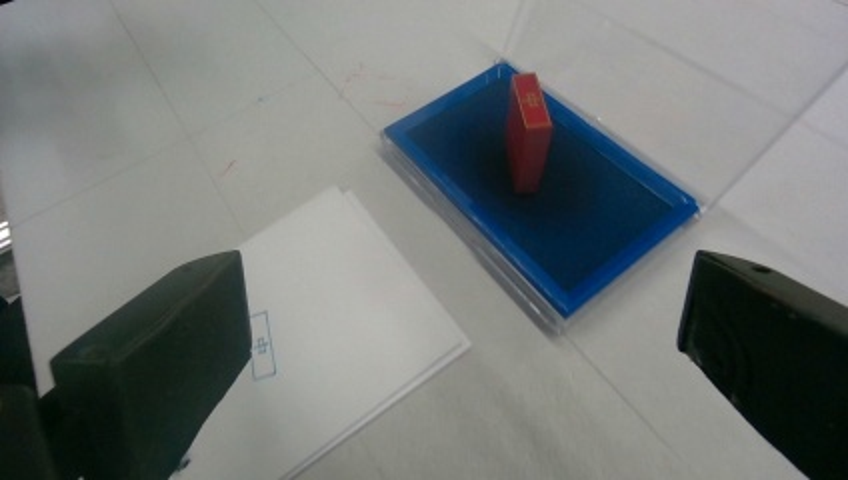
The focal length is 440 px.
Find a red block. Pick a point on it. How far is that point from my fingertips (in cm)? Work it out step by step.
Where the fingertips would meet: pixel (457, 264), depth ≈ 11.2 cm
Red block: pixel (529, 129), depth ≈ 16.8 cm
Ahead = object depth - fingertip depth = 16.8 - 11.2 = 5.6 cm
Right of the fingertips ≈ 3.2 cm
Down from the fingertips ≈ -4.9 cm
Straight-line distance = sqrt(ahead^2 + right^2 + down^2) = sqrt(5.6^2 + 3.2^2 + (-4.9)^2) = 8.1 cm
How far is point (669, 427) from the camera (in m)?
0.16
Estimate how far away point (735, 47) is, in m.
0.26
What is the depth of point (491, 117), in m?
0.23
